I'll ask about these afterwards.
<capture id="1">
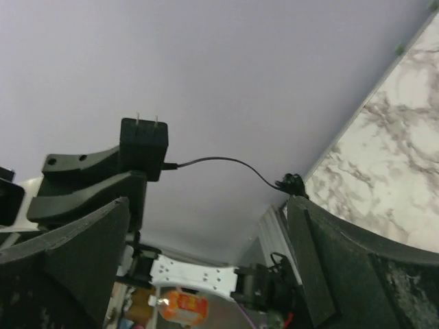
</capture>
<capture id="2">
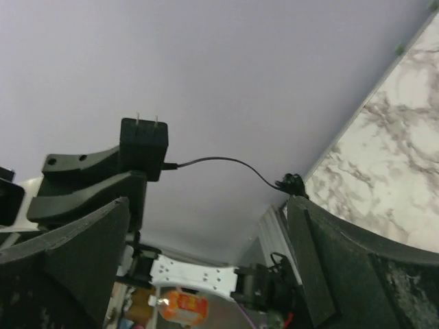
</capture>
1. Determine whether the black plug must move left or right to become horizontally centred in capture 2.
right
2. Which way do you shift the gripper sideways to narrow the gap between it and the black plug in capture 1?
left
